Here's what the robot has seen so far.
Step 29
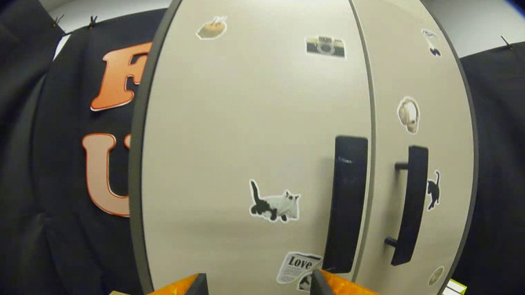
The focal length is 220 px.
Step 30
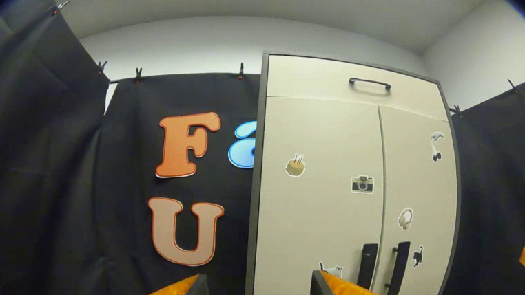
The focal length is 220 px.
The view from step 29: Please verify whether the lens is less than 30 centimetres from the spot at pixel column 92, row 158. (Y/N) N.
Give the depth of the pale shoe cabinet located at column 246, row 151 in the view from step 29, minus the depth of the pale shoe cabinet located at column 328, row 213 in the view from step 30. -18.7 centimetres.
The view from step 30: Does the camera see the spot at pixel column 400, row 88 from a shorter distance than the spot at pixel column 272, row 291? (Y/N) N.
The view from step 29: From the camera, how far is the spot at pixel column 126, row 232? 65.0 centimetres.
